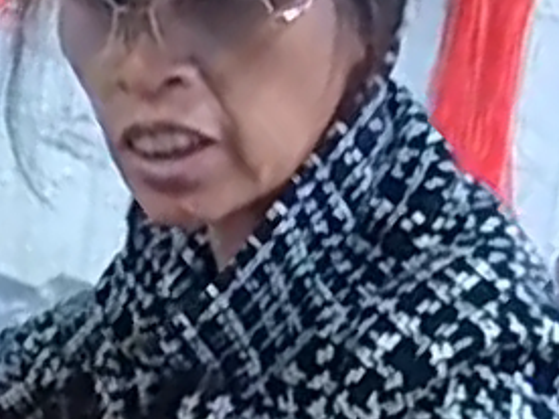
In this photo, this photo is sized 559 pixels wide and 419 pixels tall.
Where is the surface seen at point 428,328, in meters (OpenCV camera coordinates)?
(0.064, 0.052, 0.525)

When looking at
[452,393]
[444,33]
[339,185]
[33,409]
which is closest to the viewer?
[452,393]

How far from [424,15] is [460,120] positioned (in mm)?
195

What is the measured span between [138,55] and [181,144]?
4.6 centimetres

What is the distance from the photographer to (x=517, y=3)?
1.806 m

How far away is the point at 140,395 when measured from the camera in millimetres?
709

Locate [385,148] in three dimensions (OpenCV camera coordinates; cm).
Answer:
(5.5, -3.2, 61.9)

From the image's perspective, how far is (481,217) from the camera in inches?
23.24

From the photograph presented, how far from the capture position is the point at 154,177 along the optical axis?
1.802 ft

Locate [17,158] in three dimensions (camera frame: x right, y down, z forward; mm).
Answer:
(-334, -64, 1481)

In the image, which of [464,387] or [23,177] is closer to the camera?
[464,387]

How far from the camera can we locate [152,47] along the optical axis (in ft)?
1.705

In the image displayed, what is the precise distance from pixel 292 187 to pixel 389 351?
9.1 centimetres

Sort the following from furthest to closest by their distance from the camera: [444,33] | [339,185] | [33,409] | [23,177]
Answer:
1. [444,33]
2. [23,177]
3. [33,409]
4. [339,185]

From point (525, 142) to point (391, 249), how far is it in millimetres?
1311

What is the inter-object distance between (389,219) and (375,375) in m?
0.112

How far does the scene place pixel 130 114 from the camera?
1.762 ft

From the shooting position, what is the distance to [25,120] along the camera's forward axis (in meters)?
1.468

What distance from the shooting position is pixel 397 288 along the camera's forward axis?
56.1 centimetres

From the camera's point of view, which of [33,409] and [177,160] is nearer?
[177,160]

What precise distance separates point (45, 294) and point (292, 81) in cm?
94.9

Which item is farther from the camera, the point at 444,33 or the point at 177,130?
the point at 444,33

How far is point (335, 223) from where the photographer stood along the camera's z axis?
597 mm
